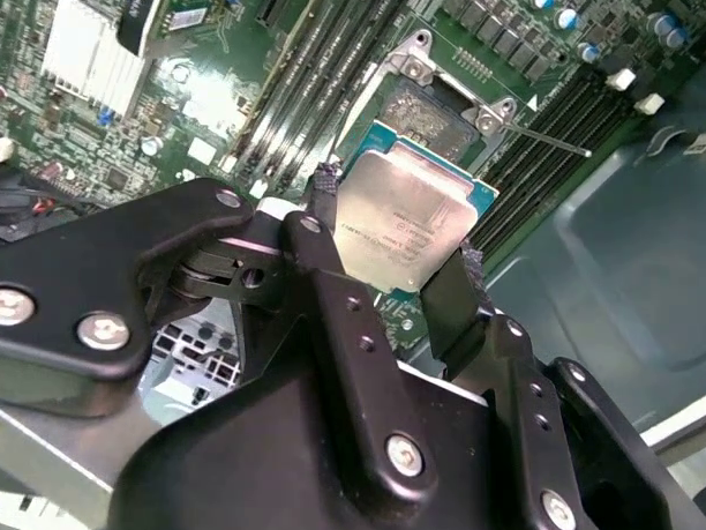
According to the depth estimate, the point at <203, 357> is 331 mm from the camera.
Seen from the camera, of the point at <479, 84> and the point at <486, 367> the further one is the point at <479, 84>.
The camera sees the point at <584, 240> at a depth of 235 mm.
